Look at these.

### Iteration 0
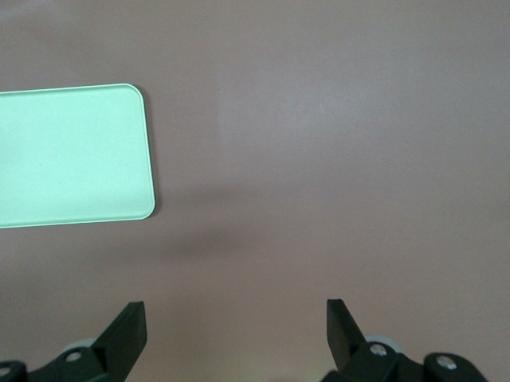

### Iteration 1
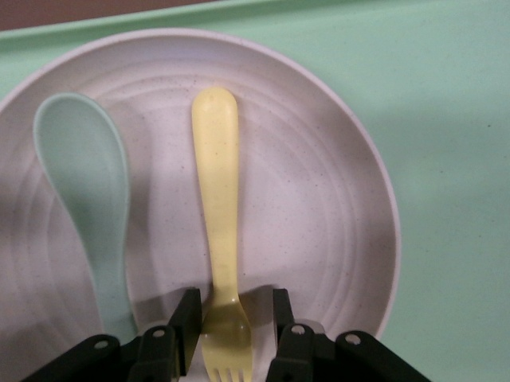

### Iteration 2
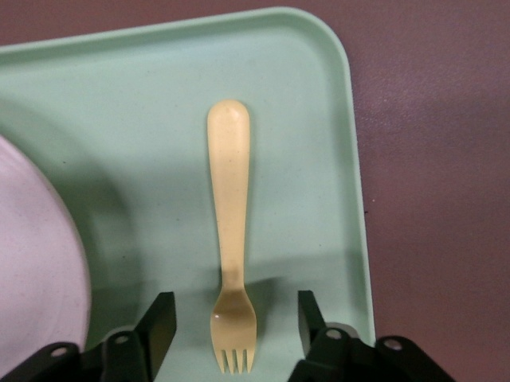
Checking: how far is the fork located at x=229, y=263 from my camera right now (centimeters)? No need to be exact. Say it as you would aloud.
seventeen centimetres
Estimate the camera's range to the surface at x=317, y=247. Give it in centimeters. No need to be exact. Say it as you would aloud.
seventeen centimetres
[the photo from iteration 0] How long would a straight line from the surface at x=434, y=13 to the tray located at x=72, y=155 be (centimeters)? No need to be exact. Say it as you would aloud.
seventy-four centimetres
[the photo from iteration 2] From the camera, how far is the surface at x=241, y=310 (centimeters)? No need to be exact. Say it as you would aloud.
seventeen centimetres
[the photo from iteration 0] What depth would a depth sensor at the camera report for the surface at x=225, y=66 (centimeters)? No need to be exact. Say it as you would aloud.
fifty-eight centimetres
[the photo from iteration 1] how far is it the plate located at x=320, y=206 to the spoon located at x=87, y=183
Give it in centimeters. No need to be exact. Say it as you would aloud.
twelve centimetres
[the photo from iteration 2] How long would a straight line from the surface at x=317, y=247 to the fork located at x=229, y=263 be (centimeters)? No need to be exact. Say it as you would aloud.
five centimetres
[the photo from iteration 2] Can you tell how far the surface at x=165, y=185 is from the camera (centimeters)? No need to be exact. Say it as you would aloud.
seventeen centimetres
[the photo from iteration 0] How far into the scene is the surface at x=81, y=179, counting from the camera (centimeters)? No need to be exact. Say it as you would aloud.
sixty-two centimetres
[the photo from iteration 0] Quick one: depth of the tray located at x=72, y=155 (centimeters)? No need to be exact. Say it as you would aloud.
sixty-one centimetres
